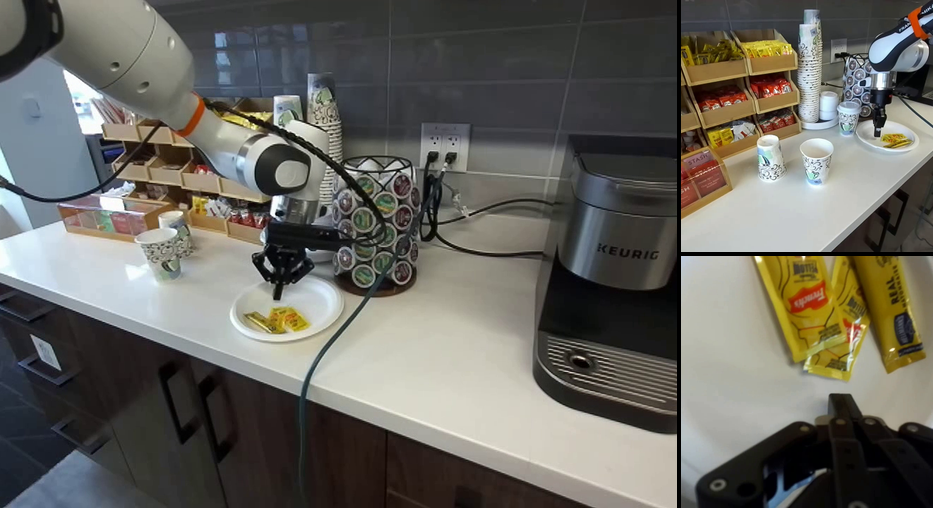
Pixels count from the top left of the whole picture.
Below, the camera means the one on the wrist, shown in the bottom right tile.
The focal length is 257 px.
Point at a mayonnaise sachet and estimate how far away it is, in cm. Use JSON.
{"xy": [890, 311], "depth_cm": 16.9}
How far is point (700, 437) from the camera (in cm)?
16.6
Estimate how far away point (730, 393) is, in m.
0.163
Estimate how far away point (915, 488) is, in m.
0.077
